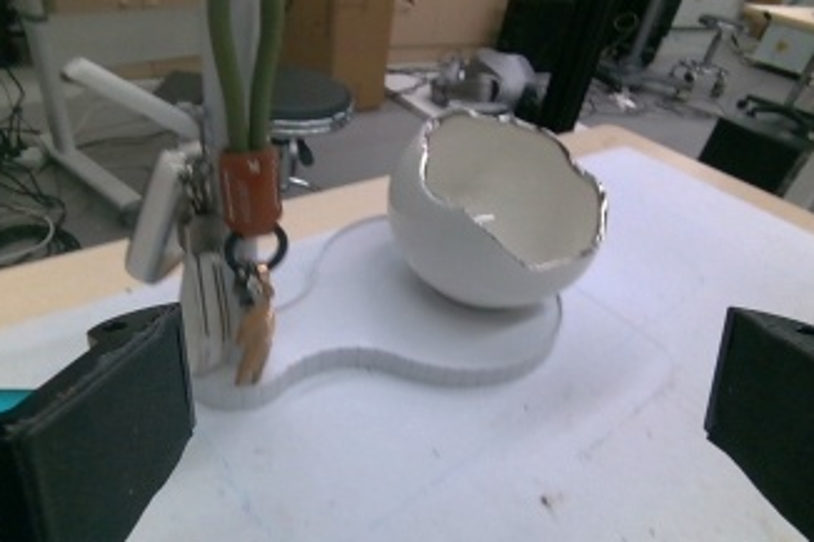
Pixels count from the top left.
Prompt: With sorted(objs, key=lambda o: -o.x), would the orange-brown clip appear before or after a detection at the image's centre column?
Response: after

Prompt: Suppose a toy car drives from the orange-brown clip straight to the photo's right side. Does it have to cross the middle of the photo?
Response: yes

